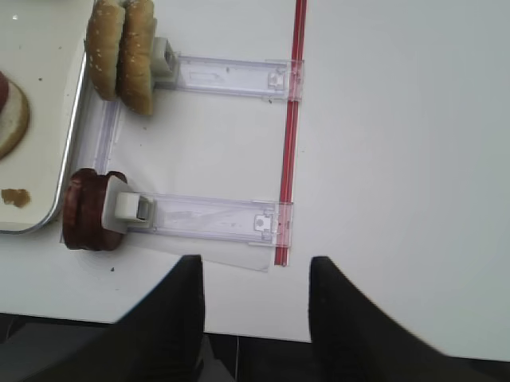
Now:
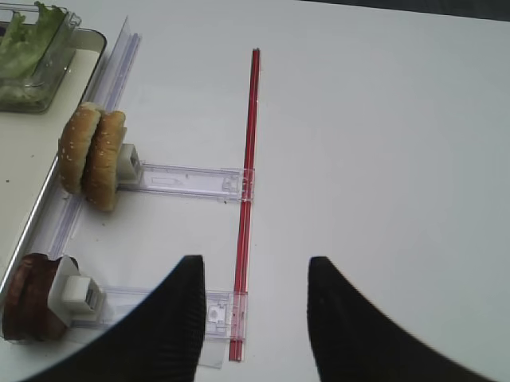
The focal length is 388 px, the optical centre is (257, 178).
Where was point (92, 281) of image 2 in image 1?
[141, 197]
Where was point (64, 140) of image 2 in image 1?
[90, 46]
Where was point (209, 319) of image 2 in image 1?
[256, 228]
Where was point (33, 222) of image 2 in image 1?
[75, 127]
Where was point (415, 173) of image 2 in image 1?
[497, 62]
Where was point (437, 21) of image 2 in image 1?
out of view
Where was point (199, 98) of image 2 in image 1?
out of view
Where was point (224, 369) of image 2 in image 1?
[270, 273]
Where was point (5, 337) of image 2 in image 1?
[69, 248]
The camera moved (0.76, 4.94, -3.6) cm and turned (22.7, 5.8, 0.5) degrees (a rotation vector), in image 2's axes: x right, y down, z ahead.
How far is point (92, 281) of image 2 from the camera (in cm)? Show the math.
Same point in image 1: (141, 197)
Lens distortion: small
Without the rotation = (141, 197) rotated by (-22.7, -5.8, -0.5) degrees = (82, 369)
Parallax in y = 369 - 281 = 88 px
Pixels from centre = 369 - 178 = 191 px
Depth = (focal length × move down - pixels from centre × move ahead) / parallax = (388 × 4.94 - 191 × (-3.6)) / 88 = (1916.72 - (-687.6)) / 88 = 2604.32 / 88 = 29.6 cm
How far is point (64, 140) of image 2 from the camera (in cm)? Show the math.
Same point in image 1: (90, 46)
Lens distortion: small
Without the rotation = (90, 46) rotated by (-22.7, -5.8, -0.5) degrees = (51, 204)
Parallax in y = 204 - 140 = 64 px
Pixels from centre = 204 - 178 = 26 px
Depth = (focal length × move down - pixels from centre × move ahead) / parallax = (388 × 4.94 - 26 × (-3.6)) / 64 = (1916.72 - (-93.6)) / 64 = 2010.32 / 64 = 31.4 cm
